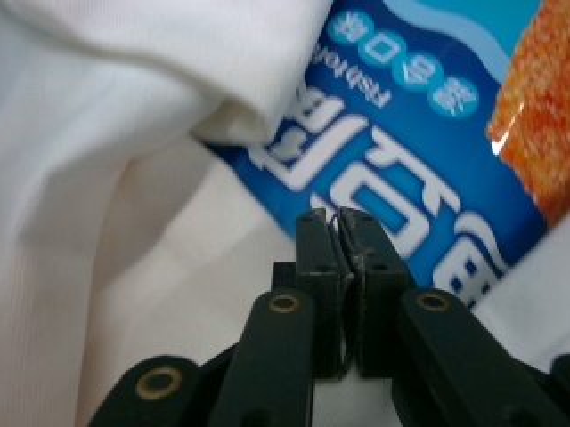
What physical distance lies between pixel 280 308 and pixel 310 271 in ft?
0.038

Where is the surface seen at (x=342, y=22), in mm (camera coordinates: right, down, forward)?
(22, -72, 145)

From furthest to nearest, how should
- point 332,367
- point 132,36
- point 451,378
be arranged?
point 132,36 > point 332,367 > point 451,378

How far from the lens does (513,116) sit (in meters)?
0.128

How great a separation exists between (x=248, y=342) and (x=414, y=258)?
2.98 inches

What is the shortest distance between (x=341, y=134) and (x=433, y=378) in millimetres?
91

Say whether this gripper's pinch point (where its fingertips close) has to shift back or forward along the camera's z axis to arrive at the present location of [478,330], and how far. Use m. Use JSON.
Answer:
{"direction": "back", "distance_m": 0.052}

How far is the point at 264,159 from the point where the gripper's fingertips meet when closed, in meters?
0.040

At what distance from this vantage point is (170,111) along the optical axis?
11.9cm

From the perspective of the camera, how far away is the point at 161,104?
0.118 metres

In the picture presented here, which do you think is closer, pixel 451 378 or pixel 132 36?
pixel 451 378

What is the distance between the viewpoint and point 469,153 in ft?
0.414

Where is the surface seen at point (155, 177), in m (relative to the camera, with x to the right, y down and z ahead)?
(-0.043, -0.012, 0.130)

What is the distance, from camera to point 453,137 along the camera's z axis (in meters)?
0.127

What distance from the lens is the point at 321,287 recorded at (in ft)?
0.255

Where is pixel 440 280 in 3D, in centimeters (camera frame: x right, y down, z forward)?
(5.0, 2.1, 12.2)

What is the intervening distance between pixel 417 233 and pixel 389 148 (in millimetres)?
30

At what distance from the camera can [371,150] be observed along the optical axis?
12.8 cm

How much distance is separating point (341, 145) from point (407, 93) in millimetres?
30

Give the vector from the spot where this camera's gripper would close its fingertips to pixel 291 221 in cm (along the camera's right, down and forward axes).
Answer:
(-1.3, -0.5, 1.4)

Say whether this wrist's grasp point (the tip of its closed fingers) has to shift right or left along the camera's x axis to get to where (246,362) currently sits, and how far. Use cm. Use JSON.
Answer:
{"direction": "left", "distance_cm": 2.1}

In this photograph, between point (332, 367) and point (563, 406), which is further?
point (332, 367)

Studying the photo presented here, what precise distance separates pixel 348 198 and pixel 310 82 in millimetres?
45

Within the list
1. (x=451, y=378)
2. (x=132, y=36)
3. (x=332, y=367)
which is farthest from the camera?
(x=132, y=36)

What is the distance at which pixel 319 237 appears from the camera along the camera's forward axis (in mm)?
91

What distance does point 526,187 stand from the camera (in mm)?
128

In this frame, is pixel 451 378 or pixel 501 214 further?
pixel 501 214
